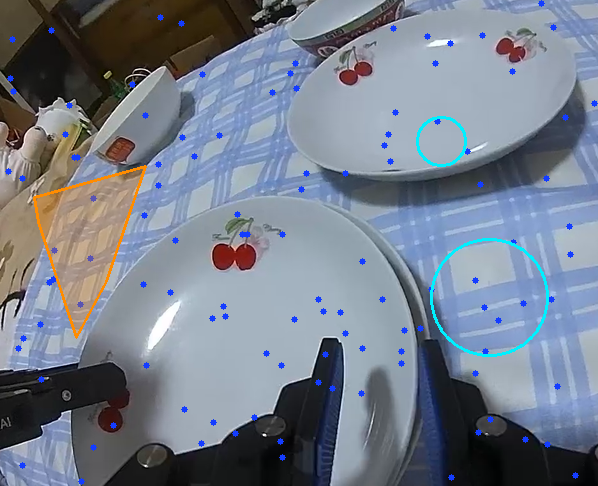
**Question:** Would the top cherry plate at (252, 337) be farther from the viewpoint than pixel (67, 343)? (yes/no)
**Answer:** No

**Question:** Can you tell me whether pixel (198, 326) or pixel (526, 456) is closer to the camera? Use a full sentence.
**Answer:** For pixel (198, 326) versus pixel (526, 456), closer to the camera is pixel (526, 456).

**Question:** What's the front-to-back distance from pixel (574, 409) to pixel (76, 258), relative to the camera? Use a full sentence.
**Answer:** The depth gap between pixel (574, 409) and the farther pixel (76, 258) is 29.1 cm.

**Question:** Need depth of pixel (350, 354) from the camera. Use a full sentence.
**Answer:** In this image, the depth of pixel (350, 354) is roughly 15.7 cm.

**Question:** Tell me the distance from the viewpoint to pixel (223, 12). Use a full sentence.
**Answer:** The depth of pixel (223, 12) is 129.2 cm.

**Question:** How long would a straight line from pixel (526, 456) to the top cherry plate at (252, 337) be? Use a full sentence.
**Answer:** The estimated distance from the top cherry plate at (252, 337) to pixel (526, 456) is 14.6 cm.

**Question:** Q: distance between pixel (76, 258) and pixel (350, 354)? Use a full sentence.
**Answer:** A straight line from pixel (76, 258) to pixel (350, 354) would be 37.0 cm long.

